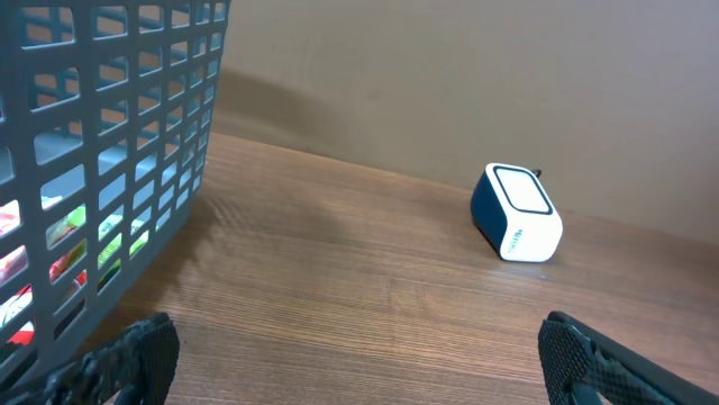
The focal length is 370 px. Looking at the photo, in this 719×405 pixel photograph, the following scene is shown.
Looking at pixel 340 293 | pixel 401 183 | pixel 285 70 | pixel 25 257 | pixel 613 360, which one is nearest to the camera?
pixel 613 360

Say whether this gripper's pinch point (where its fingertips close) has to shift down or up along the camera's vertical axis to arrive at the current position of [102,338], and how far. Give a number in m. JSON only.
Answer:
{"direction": "down", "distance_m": 0.062}

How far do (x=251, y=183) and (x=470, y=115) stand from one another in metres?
0.356

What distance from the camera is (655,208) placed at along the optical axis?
0.671 meters

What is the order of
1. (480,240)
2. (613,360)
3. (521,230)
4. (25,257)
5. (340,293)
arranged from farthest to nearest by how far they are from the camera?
(480,240) > (521,230) > (340,293) > (25,257) > (613,360)

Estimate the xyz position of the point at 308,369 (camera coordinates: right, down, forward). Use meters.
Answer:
(-0.040, 0.126, 0.276)

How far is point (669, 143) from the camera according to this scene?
1.985 ft

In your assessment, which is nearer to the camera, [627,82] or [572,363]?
[572,363]

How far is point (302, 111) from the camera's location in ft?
1.922

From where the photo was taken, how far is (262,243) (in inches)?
15.36

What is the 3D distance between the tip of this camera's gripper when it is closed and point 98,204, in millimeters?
178

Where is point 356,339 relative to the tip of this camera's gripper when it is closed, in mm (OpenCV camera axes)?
(-3, 82, 216)

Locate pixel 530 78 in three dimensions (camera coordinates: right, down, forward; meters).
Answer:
(0.259, -0.191, 0.554)

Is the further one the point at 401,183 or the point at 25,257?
the point at 401,183

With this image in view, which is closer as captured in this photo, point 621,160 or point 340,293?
point 340,293

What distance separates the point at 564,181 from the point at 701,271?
0.259 metres

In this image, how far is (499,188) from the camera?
1.594ft

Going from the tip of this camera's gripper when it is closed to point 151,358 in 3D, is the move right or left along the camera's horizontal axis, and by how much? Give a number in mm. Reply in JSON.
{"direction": "left", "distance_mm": 48}

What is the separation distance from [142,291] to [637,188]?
77.1 centimetres

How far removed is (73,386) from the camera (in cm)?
6.3

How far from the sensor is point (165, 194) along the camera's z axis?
29.9 centimetres

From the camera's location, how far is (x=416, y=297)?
14.75 inches

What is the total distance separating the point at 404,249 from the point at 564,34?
39.1 centimetres

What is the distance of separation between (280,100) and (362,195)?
203 mm

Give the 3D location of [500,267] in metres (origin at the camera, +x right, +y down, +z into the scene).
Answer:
(0.178, 0.081, 0.464)

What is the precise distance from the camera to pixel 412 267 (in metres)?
0.418

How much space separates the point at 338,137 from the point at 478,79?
0.775 feet
